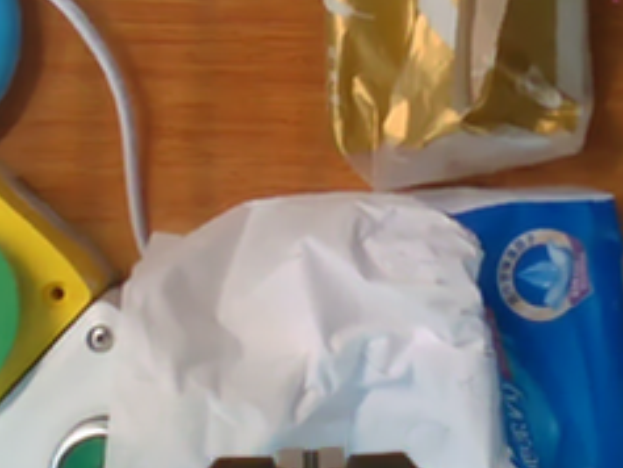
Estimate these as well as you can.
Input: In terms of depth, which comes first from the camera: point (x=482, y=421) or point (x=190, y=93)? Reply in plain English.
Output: Point (x=482, y=421), by the look of it.
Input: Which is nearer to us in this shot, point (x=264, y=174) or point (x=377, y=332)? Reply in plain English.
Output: Should be point (x=377, y=332).
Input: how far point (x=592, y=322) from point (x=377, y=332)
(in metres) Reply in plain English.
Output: Around 0.074 m.
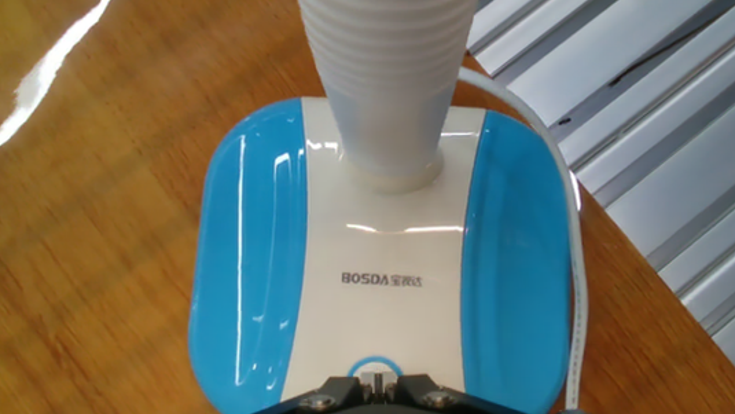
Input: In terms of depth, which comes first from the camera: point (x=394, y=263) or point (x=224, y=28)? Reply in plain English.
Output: Point (x=394, y=263), by the look of it.
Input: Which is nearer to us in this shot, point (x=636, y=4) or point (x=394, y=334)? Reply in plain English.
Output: Should be point (x=394, y=334).
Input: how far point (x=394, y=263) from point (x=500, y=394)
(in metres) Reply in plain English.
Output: Around 0.074 m.
